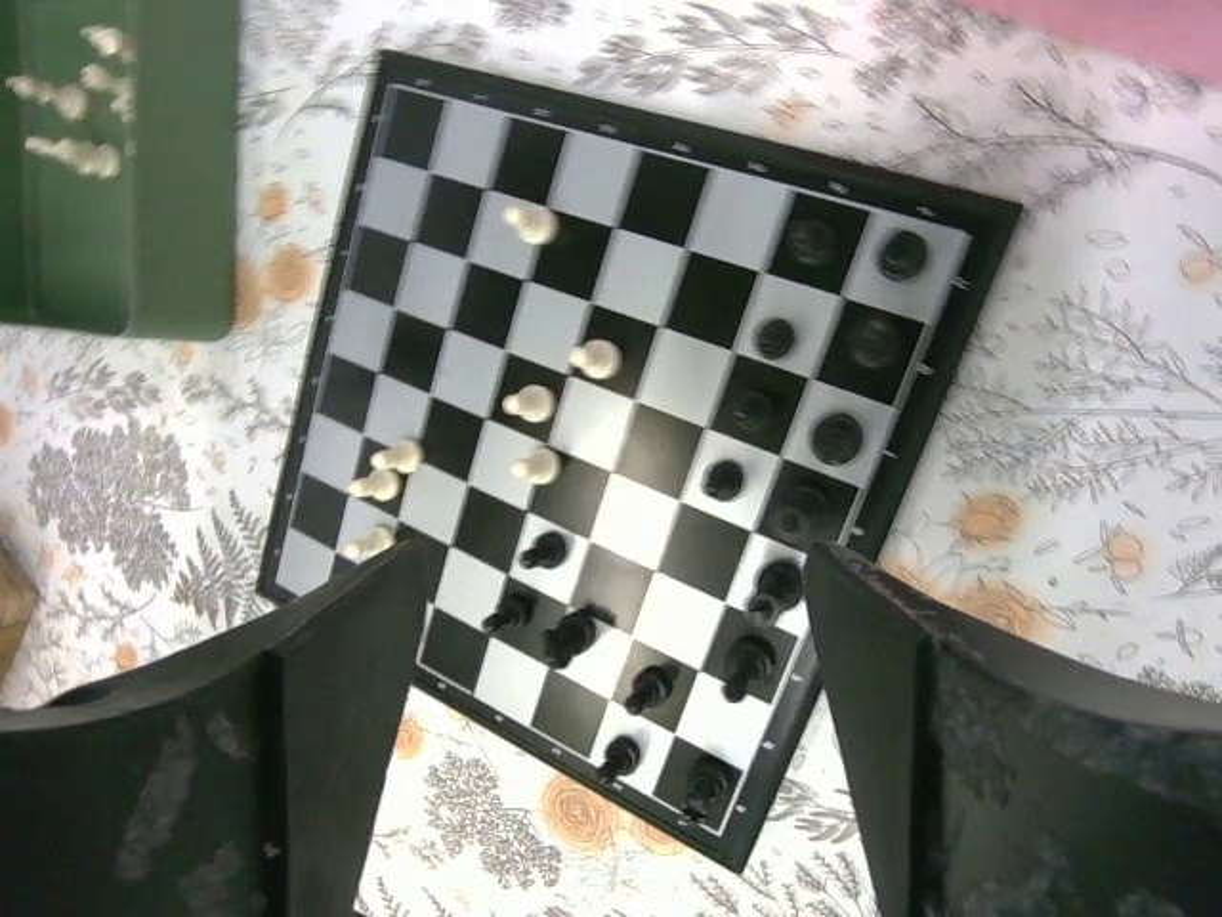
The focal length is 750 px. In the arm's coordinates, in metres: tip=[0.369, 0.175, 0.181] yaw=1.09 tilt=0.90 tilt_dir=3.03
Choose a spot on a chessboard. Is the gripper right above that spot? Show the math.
Chessboard: pixel (634, 354)
Going straight down, the gripper lands at: (777, 496)
Error right in the image ≈ -0.058 m
Error up in the image ≈ 0.057 m
Image right, in the arm's axes = (cos(yaw), sin(yaw)) = (cos(1.09), sin(1.09)) = (0.462, 0.887)
Image up, in the arm's axes = (-sin(yaw), cos(yaw)) = (-0.887, 0.462)
Move = error right · image right + error up · image up = -0.058 · (0.462, 0.887) + 0.057 · (-0.887, 0.462) = (-0.077, -0.025) m
Target = tip + move = (0.369, 0.175) + (-0.077, -0.025) = (0.292, 0.150) m
Distance to move = √((-0.077)² + (-0.025)²) = 0.081 m
Lined up (within 0.02 m)? 0.081 ≥ 0.02, so no
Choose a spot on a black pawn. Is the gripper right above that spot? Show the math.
Black pawn: pixel (621, 755)
Going straight down, the gripper lands at: (777, 496)
Error right in the image ≈ -0.065 m
Error up in the image ≈ -0.114 m
Image right, in the arm's axes = (cos(yaw), sin(yaw)) = (cos(1.09), sin(1.09)) = (0.462, 0.887)
Image up, in the arm's axes = (-sin(yaw), cos(yaw)) = (-0.887, 0.462)
Move = error right · image right + error up · image up = -0.065 · (0.462, 0.887) + (-0.114) · (-0.887, 0.462) = (0.071, -0.110) m
Target = tip + move = (0.369, 0.175) + (0.071, -0.110) = (0.440, 0.065) m
Distance to move = √(0.071² + (-0.110)²) = 0.131 m
Lined up (within 0.02 m)? 0.131 ≥ 0.02, so no
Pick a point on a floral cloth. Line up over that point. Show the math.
Floral cloth: pixel (1062, 514)
Going straight down, the gripper lands at: (777, 496)
Error right in the image ≈ 0.100 m
Error up in the image ≈ -0.005 m
Image right, in the arm's axes = (cos(yaw), sin(yaw)) = (cos(1.09), sin(1.09)) = (0.462, 0.887)
Image up, in the arm's axes = (-sin(yaw), cos(yaw)) = (-0.887, 0.462)
Move = error right · image right + error up · image up = 0.100 · (0.462, 0.887) + (-0.005) · (-0.887, 0.462) = (0.051, 0.086) m
Target = tip + move = (0.369, 0.175) + (0.051, 0.086) = (0.420, 0.261) m
Distance to move = √(0.051² + 0.086²) = 0.100 m
Lined up already (within 0.02 m)? 0.100 ≥ 0.02, so no
